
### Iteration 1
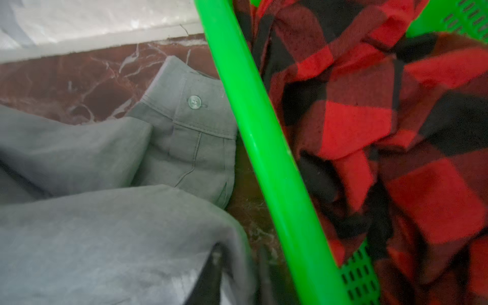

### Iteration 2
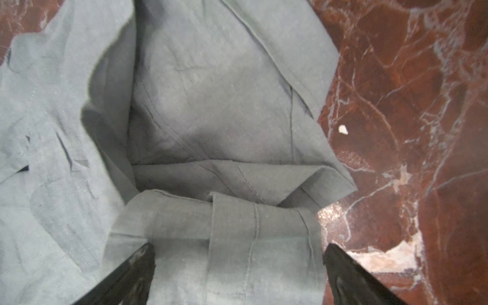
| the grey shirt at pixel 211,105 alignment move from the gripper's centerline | left: 1 in, then up: 2 in |
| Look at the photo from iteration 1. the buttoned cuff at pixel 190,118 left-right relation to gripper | left |
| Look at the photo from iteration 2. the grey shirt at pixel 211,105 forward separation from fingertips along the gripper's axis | 3 in |
